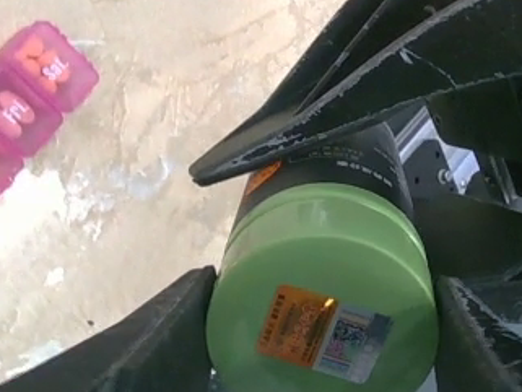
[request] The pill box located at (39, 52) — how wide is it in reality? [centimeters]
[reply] Approximately 2.6 cm
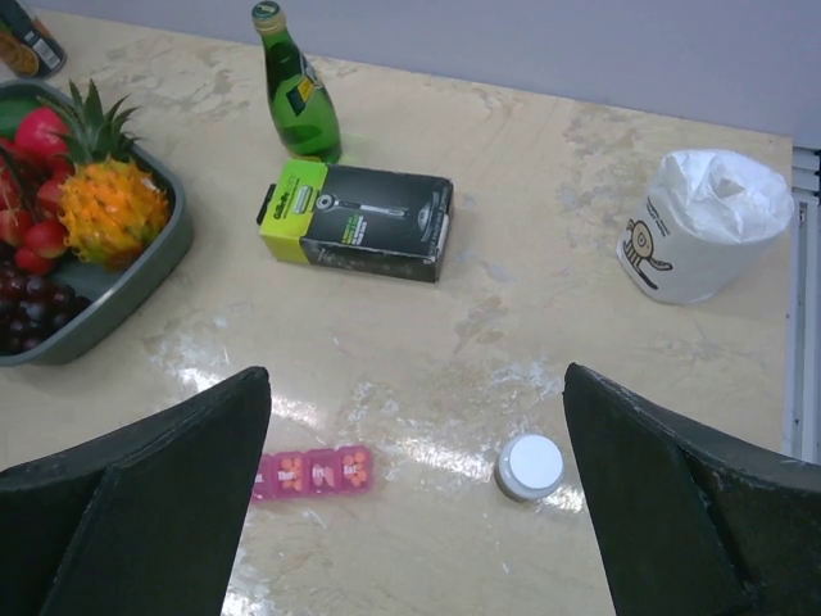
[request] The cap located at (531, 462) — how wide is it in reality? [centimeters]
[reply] Approximately 5.2 cm
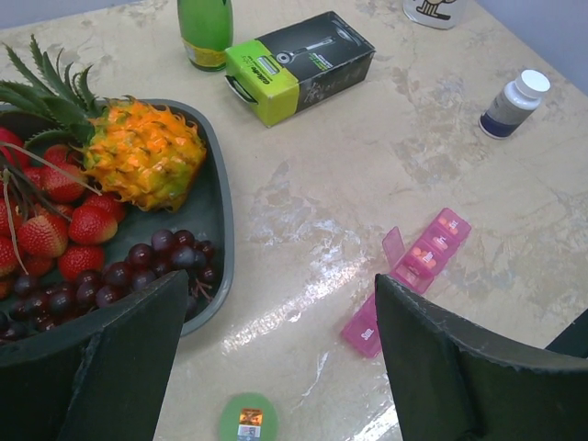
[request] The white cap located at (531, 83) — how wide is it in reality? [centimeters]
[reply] Approximately 3.8 cm
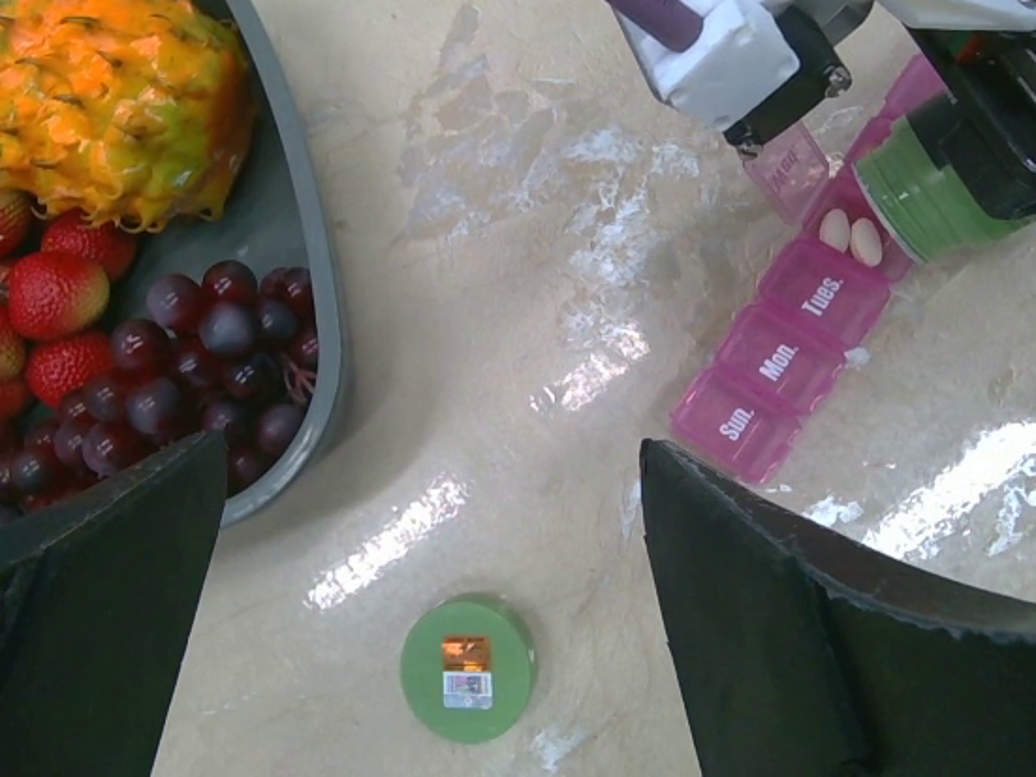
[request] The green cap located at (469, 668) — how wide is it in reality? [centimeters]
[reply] Approximately 4.9 cm
